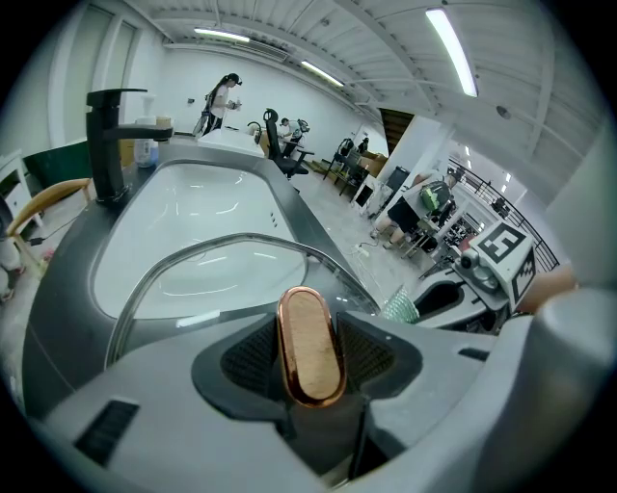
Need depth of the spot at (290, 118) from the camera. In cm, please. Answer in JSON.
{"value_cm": 344.7}
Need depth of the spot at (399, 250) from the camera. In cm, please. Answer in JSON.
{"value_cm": 271.1}
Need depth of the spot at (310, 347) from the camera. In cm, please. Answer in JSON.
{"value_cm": 7.7}
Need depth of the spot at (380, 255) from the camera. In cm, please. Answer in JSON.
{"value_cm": 220.5}
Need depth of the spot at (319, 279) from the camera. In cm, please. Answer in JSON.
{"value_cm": 20.9}
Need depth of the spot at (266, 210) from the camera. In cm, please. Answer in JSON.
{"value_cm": 32.2}
